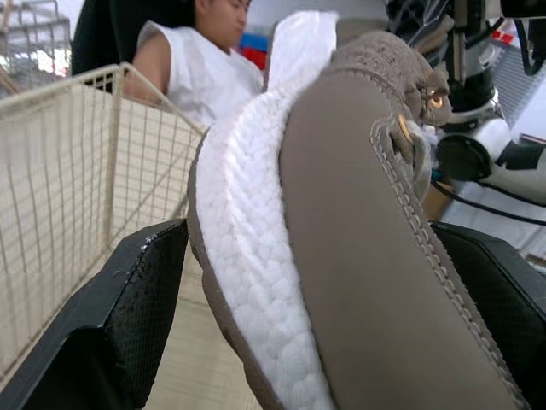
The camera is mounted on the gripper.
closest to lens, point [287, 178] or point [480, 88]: point [287, 178]
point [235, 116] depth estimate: 84 millimeters
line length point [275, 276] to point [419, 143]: 70 millimeters
